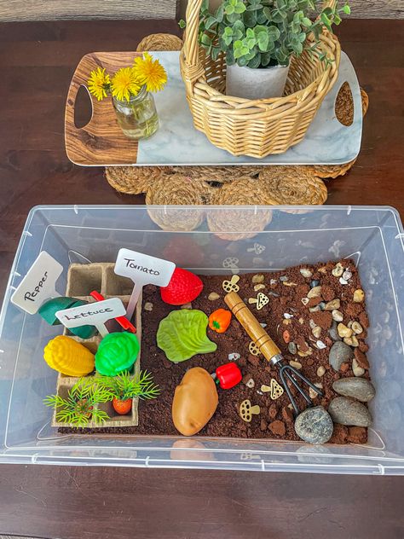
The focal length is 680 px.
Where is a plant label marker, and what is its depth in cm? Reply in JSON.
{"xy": [142, 273], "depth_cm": 82.7}
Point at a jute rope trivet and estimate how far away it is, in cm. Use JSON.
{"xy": [226, 177], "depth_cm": 91.7}
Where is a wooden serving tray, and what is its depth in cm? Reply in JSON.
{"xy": [101, 120], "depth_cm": 95.3}
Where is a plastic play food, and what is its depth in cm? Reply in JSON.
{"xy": [194, 401], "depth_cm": 83.2}
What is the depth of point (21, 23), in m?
1.079
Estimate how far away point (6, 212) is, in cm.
95.6
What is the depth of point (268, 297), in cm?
92.0
